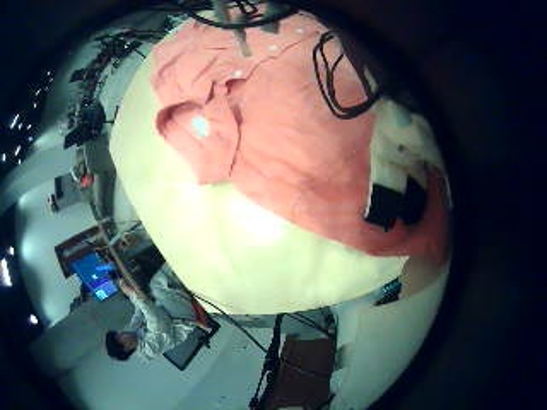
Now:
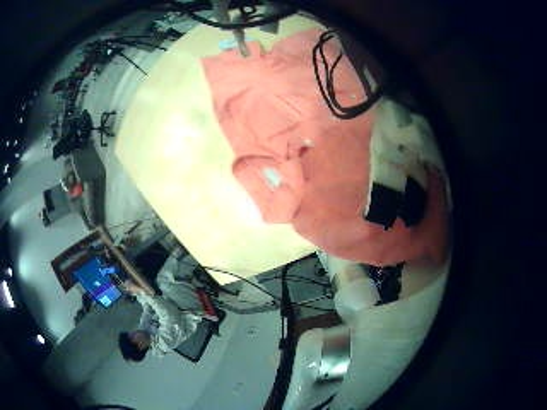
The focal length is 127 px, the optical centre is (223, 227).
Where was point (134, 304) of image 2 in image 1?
[127, 303]
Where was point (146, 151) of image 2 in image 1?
[131, 151]
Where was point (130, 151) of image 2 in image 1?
[120, 150]
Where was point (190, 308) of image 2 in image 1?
[181, 317]
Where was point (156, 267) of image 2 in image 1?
[152, 270]
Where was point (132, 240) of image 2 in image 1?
[134, 238]
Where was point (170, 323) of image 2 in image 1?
[157, 331]
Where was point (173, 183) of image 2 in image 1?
[155, 192]
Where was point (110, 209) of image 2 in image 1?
[118, 203]
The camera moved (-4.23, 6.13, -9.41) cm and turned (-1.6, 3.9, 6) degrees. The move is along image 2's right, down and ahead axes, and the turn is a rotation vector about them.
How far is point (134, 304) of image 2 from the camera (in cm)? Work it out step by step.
Match in image 1: (127, 303)
Lens distortion: too large to triangulate
Depth ≈ 158.6 cm
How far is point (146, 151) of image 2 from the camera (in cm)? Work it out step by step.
Match in image 1: (131, 151)
Lens distortion: too large to triangulate
Depth ≈ 35.3 cm
